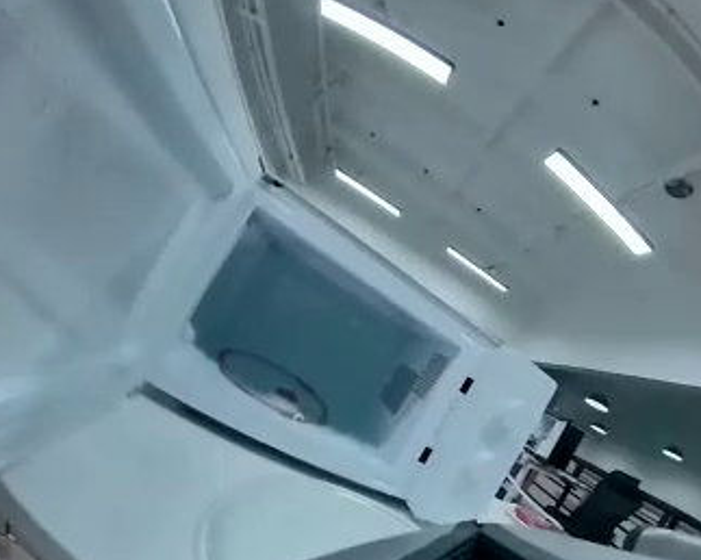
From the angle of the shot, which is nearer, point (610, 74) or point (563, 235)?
point (610, 74)

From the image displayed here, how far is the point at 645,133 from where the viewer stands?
1.86 meters

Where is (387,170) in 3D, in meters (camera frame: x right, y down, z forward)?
(0.514, -1.738, 5.305)

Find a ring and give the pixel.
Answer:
(304,411)

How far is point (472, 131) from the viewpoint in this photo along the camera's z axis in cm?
344.6

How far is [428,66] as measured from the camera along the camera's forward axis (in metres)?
2.32

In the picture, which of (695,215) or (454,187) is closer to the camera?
(695,215)

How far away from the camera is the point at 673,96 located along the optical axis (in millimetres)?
1478

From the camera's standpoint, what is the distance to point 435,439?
35.2 cm

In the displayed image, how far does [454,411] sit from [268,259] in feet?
1.26

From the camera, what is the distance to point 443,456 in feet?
1.10

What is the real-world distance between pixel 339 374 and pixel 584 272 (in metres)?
4.30

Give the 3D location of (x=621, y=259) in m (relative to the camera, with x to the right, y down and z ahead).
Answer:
(2.981, -0.403, 2.901)

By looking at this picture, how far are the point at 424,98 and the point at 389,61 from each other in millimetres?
539

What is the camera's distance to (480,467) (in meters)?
0.32

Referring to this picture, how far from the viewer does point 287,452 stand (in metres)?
0.33

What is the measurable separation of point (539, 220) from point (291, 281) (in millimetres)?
3989

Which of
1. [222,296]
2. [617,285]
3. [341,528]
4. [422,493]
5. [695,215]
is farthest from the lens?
[617,285]
